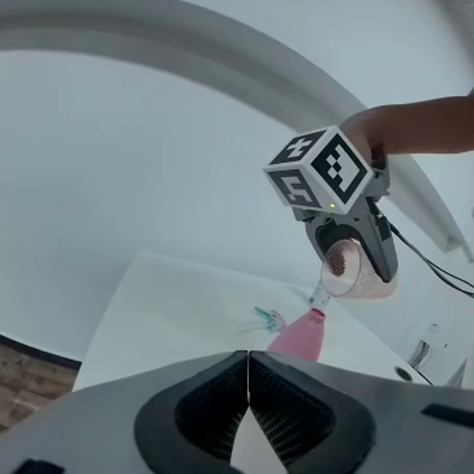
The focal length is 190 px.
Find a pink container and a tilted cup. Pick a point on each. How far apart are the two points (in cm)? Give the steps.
Pink container: at (301, 335), depth ≈ 26.1 cm
Tilted cup: at (361, 268), depth ≈ 23.1 cm
Gap in the image plane ≈ 11.9 cm
Depth gap = 26.1 - 23.1 = 3.0 cm
Total distance = sqrt(gap in the image plane^2 + depth gap^2) = sqrt(11.9^2 + 3.0^2) = 12.3 cm
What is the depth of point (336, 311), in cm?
69.5
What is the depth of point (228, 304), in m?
0.481
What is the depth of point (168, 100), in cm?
48.2
